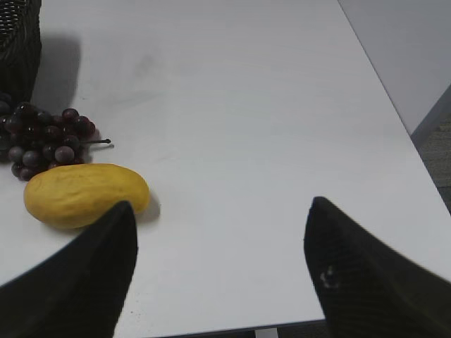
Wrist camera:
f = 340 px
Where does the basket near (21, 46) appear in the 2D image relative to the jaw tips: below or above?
In the 2D image, the basket near (21, 46) is above the jaw tips.
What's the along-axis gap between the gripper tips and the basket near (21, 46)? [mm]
Looks like 359 mm.
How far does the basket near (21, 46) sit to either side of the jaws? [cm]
24.5 cm to the left to line up with the basket near (21, 46).
